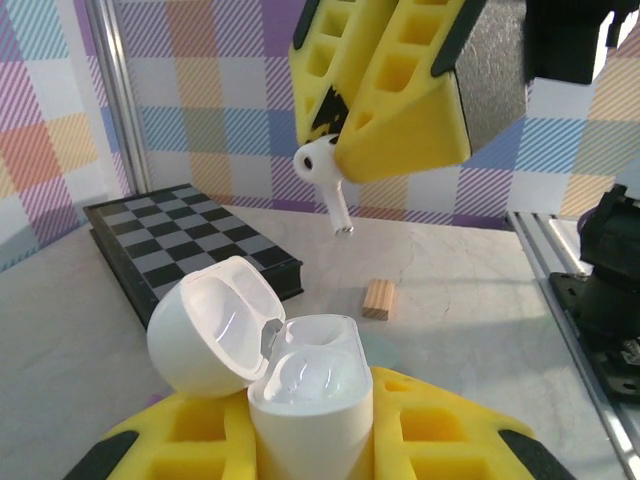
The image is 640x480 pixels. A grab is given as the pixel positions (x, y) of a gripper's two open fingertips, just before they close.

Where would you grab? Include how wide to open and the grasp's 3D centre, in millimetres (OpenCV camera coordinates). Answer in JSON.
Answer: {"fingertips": [[357, 298], [401, 304]], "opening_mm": 51, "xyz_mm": [76, 71, 462]}

